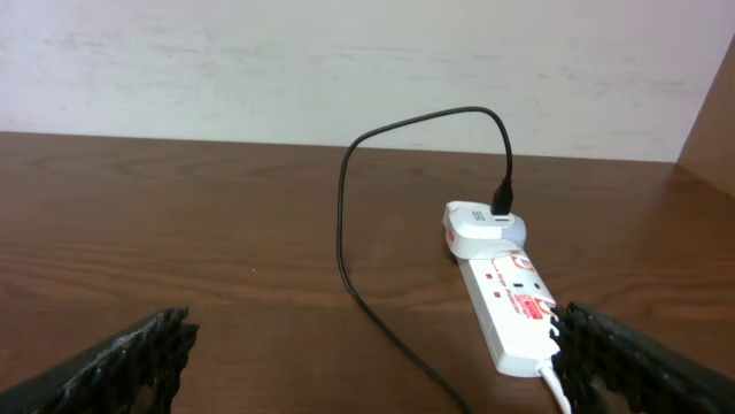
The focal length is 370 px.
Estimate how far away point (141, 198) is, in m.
0.456
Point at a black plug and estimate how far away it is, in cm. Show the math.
Pixel: (503, 193)
Edge pixels: (498, 215), (508, 177)
Apparent size = sqrt((508 - 498)**2 + (215 - 177)**2) = 39 px
Real size ~ 3.7 cm
Depth = focal length * real size / apparent size = 370 * 3.7 / 39 = 35.1 cm
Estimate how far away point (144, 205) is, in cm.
44.4
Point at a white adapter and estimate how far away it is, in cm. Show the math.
Pixel: (486, 236)
Edge pixels: (474, 203), (540, 374)
Apparent size = sqrt((540 - 474)**2 + (374 - 203)**2) = 183 px
Real size ~ 15.7 cm
Depth = focal length * real size / apparent size = 370 * 15.7 / 183 = 31.7 cm
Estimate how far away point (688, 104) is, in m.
0.593
